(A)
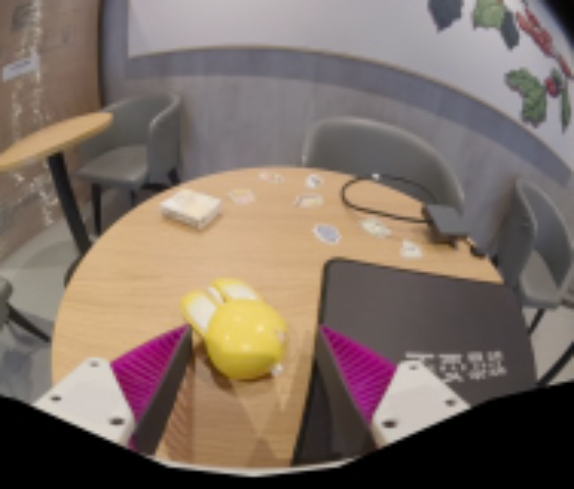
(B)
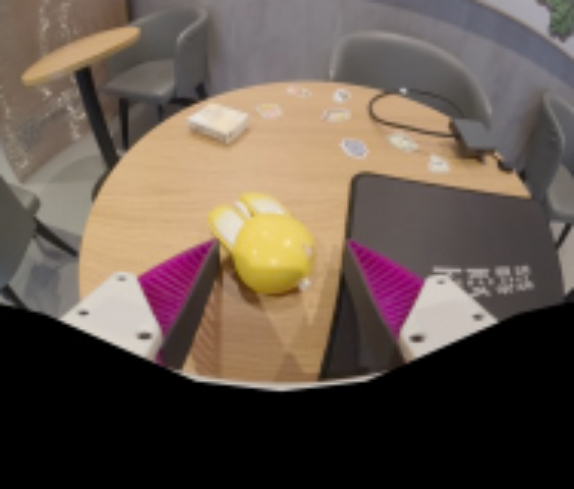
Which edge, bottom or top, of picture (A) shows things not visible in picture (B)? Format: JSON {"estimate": "top"}
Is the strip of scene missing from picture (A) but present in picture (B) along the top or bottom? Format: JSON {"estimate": "bottom"}
